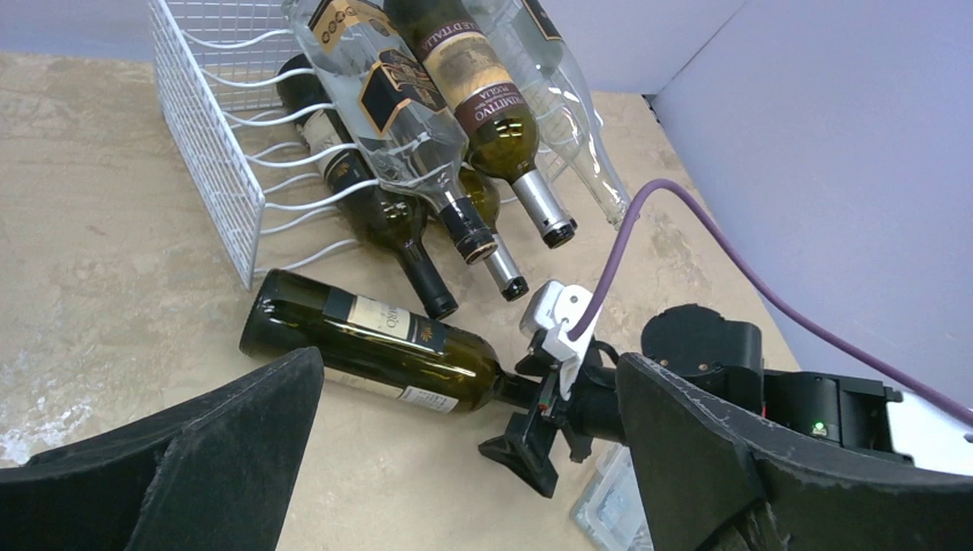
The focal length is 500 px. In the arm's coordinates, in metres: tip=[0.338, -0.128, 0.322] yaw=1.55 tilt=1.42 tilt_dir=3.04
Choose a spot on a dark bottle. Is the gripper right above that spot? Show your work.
Dark bottle: at (396, 355)
Going straight down, the gripper lands at: (310, 497)
Error right in the picture ≈ 0.037 m
Error up in the picture ≈ 0.098 m
Picture right, in the arm's axes = (cos(yaw), sin(yaw)) = (cos(1.55), sin(1.55)) = (0.021, 1.000)
Picture up, in the arm's axes = (-sin(yaw), cos(yaw)) = (-1.000, 0.021)
Move = error right × picture right + error up × picture up = 0.037 × (0.021, 1.000) + 0.098 × (-1.000, 0.021) = (-0.097, 0.039) m
Goal = tip + move = (0.338, -0.128) + (-0.097, 0.039) = (0.241, -0.089) m
Length of the move = √((-0.097)² + 0.039²) = 0.105 m
Lined up (within 0.02 m)? 0.105 ≥ 0.02, so no
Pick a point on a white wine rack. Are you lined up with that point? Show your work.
White wine rack: at (224, 40)
Going straight down, the gripper lands at: (310, 497)
Error right in the picture ≈ -0.154 m
Error up in the picture ≈ 0.339 m
Picture right, in the arm's axes = (cos(yaw), sin(yaw)) = (cos(1.55), sin(1.55)) = (0.021, 1.000)
Picture up, in the arm's axes = (-sin(yaw), cos(yaw)) = (-1.000, 0.021)
Move = error right × picture right + error up × picture up = -0.154 × (0.021, 1.000) + 0.339 × (-1.000, 0.021) = (-0.342, -0.147) m
Goal = tip + move = (0.338, -0.128) + (-0.342, -0.147) = (-0.004, -0.275) m
Length of the move = √((-0.342)² + (-0.147)²) = 0.372 m
Lined up (within 0.02 m)? 0.372 ≥ 0.02, so no
